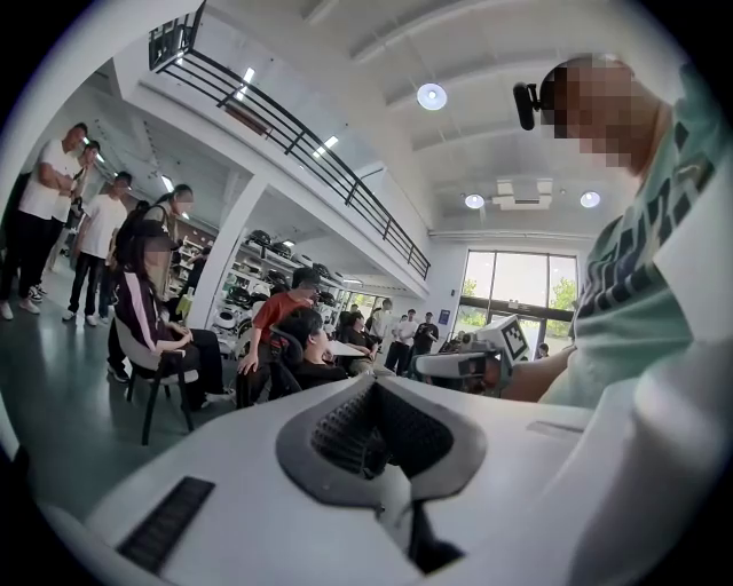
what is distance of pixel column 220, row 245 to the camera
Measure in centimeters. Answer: Looks like 163 cm.
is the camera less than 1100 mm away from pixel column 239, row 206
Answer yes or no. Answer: no
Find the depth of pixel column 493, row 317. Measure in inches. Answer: Close to 172 in.
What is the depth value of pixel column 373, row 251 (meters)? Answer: 3.58 m.
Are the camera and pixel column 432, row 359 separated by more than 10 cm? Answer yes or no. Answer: yes
